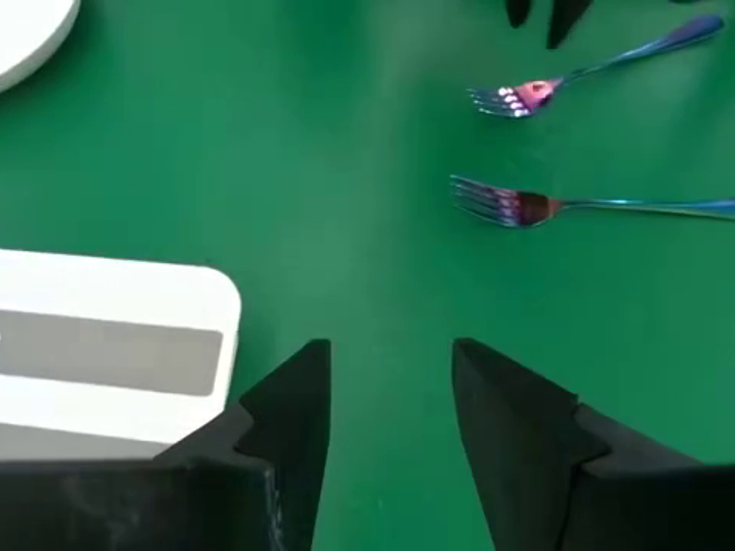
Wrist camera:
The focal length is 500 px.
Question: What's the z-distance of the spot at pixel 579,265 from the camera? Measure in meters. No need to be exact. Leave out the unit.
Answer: 0.28

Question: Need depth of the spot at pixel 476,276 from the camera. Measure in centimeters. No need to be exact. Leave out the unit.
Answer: 28

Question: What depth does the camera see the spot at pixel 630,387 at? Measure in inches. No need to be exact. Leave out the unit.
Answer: 10

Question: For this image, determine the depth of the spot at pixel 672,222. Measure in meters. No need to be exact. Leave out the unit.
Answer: 0.29

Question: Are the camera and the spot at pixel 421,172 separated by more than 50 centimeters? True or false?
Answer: false

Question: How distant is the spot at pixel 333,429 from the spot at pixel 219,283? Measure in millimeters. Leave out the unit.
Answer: 93

